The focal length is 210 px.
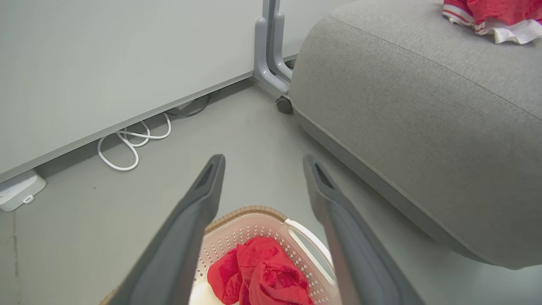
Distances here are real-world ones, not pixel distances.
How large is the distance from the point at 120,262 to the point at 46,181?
302 millimetres

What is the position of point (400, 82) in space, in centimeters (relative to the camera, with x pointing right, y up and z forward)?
(20.1, 10.1, 31.7)

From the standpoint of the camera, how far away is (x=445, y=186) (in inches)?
12.48

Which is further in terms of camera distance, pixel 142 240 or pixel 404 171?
pixel 142 240

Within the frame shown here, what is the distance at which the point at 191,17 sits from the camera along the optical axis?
0.464 metres

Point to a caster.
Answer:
[284, 105]

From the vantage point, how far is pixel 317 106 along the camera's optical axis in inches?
18.22

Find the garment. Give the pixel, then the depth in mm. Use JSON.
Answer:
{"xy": [262, 275], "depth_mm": 261}

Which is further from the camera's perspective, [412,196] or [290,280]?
[412,196]

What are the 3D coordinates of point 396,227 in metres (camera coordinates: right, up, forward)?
(0.290, -0.185, 0.470)

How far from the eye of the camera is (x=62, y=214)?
42.8 cm

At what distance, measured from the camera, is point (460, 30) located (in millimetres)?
312

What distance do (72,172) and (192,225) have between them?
2.069 feet

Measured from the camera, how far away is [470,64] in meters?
0.272

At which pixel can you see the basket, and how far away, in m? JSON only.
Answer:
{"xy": [271, 231], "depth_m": 0.333}

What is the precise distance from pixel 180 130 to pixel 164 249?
0.604 meters

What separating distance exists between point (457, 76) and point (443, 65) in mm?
24

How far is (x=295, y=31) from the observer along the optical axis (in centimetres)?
73.4

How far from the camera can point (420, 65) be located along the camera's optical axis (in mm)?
298
